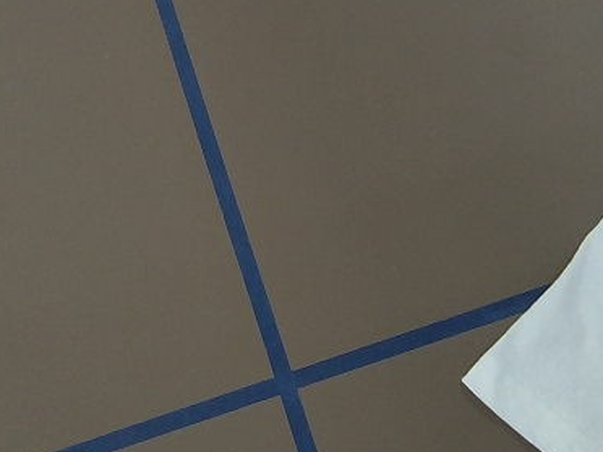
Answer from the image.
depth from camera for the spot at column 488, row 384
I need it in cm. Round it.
It's 41 cm away.
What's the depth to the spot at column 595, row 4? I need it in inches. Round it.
The depth is 18 in.
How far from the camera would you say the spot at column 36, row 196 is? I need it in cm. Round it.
The spot at column 36, row 196 sits about 44 cm away.
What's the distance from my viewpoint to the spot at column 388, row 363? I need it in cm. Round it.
The depth is 41 cm.
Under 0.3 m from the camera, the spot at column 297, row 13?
No.
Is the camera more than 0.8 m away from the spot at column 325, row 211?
No.
